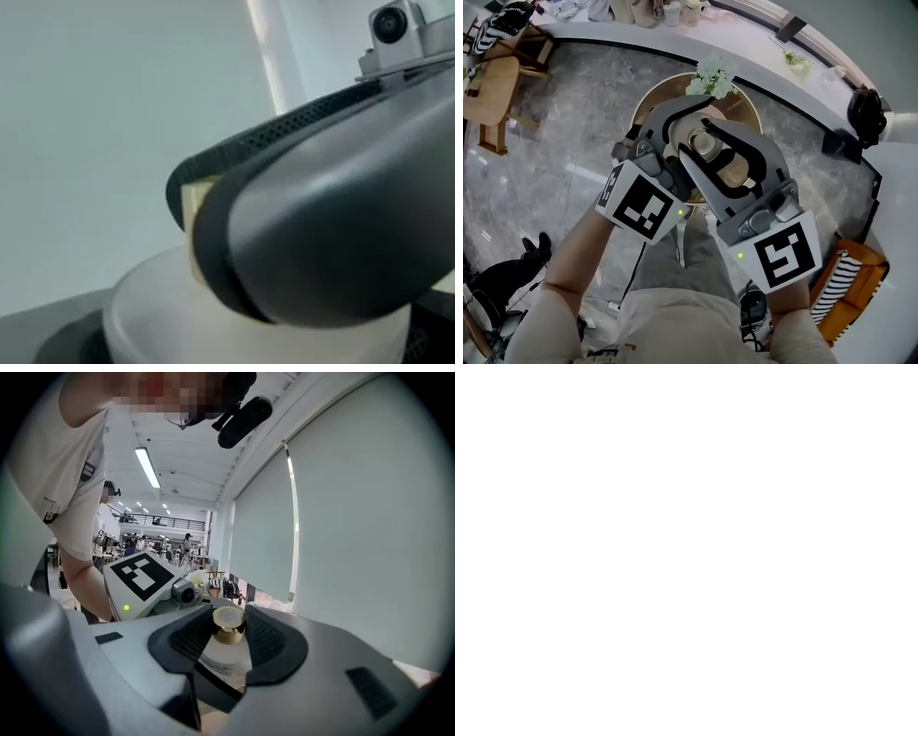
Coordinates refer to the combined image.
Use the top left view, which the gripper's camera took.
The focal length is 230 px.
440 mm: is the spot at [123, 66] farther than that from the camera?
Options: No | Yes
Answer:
Yes
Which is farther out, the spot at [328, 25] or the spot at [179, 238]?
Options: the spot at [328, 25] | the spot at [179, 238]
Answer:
the spot at [328, 25]
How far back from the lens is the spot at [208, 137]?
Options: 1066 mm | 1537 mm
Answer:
1066 mm
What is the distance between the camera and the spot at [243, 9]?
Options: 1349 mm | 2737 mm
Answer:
1349 mm
